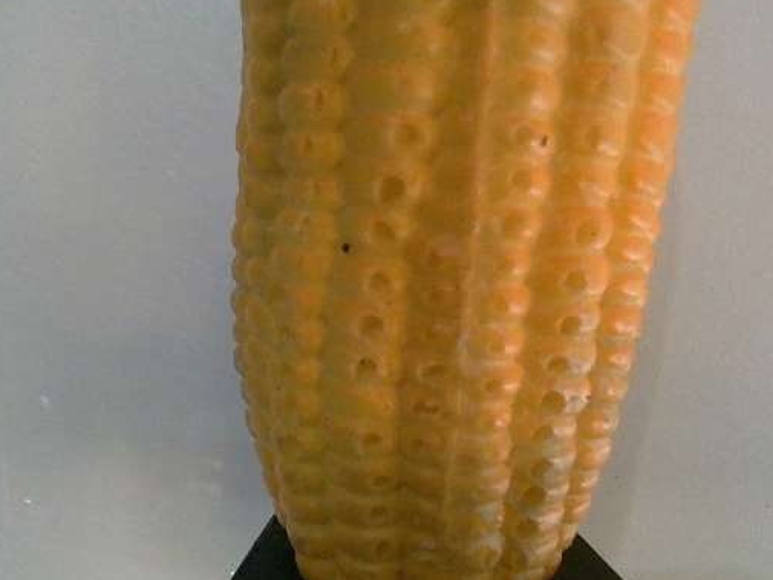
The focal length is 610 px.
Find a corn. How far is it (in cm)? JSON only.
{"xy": [449, 312], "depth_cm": 5.8}
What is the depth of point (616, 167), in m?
0.060
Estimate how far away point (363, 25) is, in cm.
5.6
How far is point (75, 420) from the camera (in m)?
0.124
